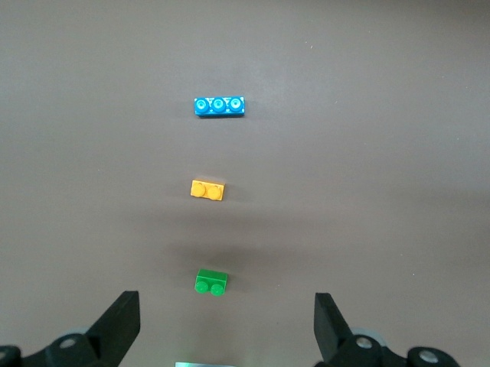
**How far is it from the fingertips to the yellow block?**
425 millimetres, roughly.

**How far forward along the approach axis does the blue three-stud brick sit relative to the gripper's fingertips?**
406 millimetres in the pointing direction.

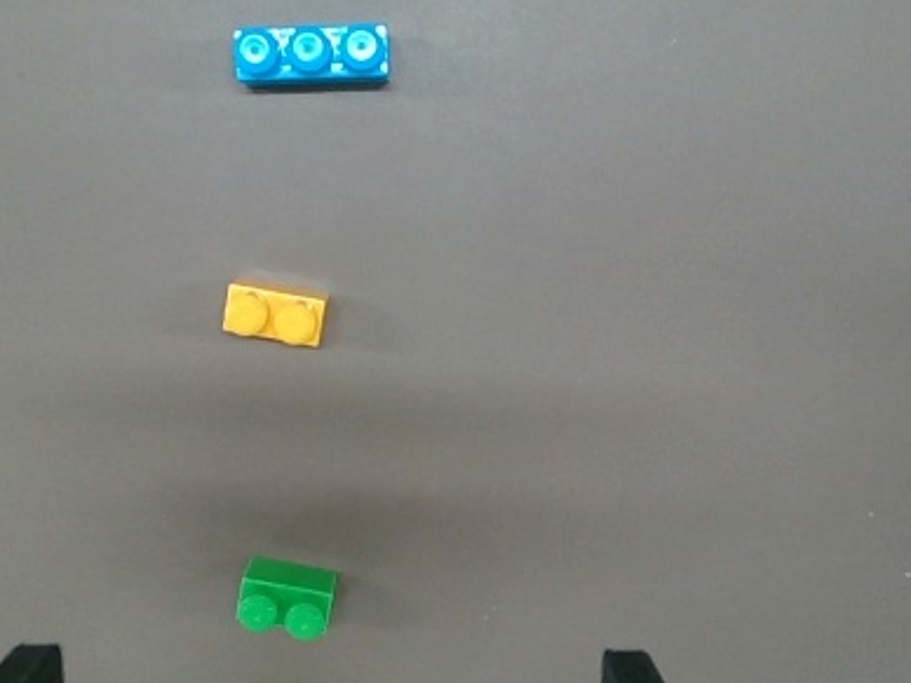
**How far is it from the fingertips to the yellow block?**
422 millimetres, roughly.

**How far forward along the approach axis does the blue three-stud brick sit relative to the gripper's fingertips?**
401 millimetres in the pointing direction.

